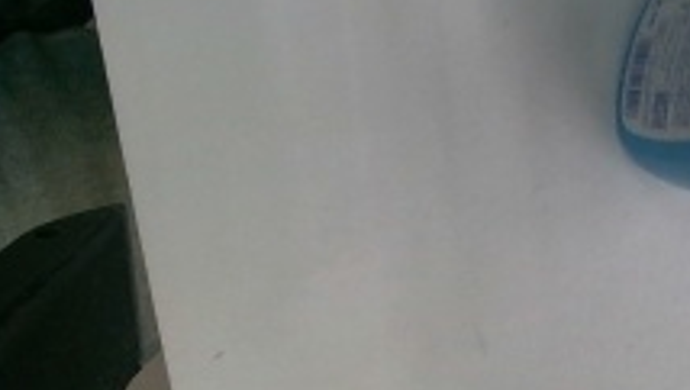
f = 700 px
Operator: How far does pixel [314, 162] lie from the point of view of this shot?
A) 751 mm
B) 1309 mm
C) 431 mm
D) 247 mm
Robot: D
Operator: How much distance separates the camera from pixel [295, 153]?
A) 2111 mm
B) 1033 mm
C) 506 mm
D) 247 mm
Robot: D
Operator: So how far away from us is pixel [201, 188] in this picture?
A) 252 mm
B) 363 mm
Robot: A
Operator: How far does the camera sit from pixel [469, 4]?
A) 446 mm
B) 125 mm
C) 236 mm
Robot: C
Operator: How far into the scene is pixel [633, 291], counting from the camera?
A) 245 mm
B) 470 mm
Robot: A
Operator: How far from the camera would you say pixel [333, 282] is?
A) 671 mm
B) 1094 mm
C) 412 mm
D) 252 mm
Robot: D
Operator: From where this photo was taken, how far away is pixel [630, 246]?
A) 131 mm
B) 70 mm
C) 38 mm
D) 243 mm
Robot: D
